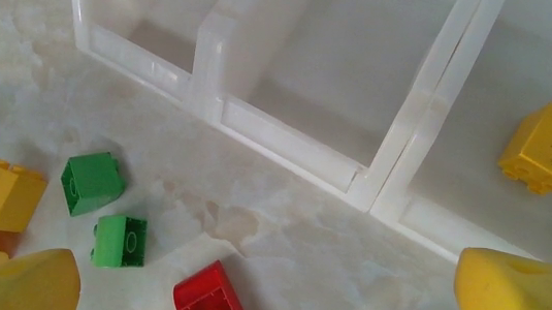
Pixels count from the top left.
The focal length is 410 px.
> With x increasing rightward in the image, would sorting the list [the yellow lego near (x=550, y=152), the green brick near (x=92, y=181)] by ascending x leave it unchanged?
no
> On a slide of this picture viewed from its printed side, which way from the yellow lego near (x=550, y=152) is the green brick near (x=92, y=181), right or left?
left
